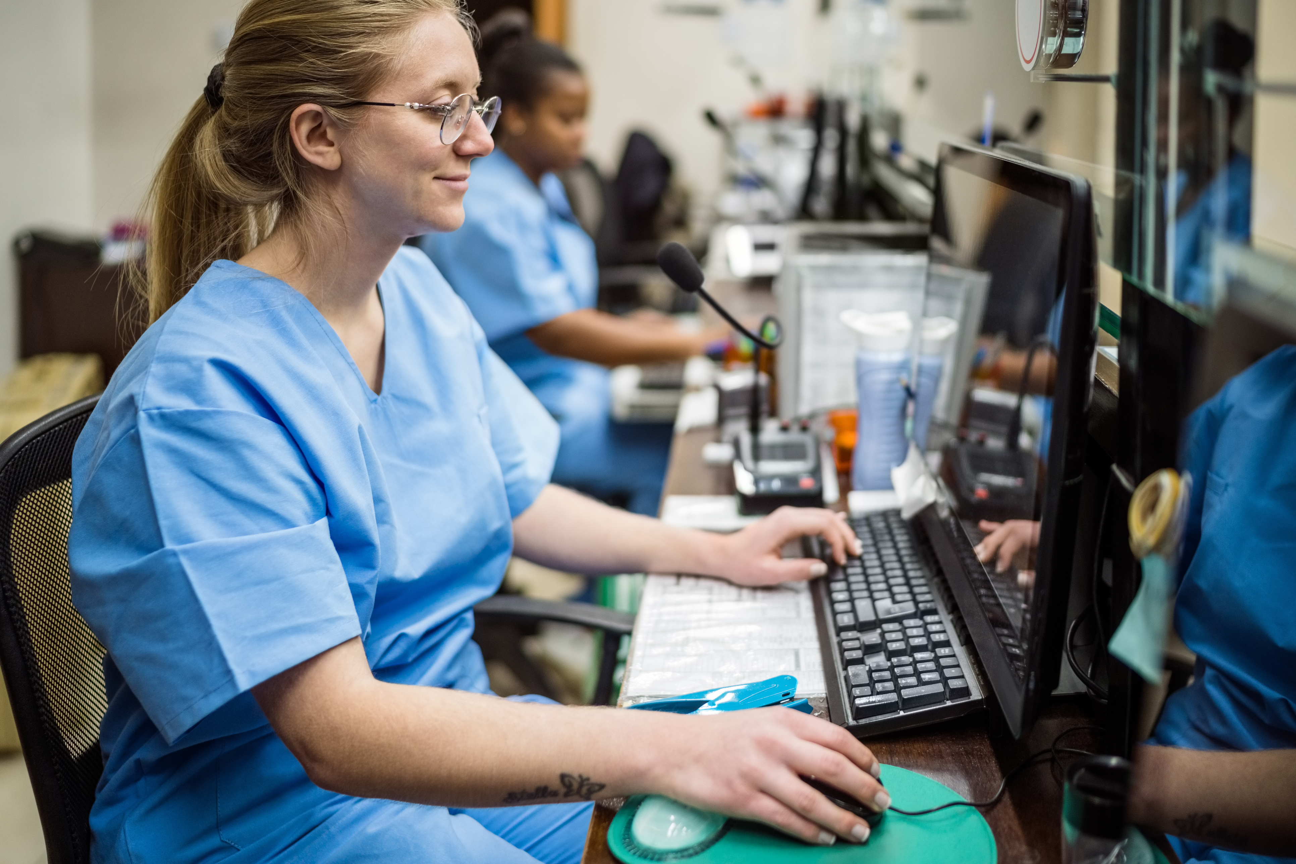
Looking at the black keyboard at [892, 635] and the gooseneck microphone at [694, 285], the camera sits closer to the black keyboard.
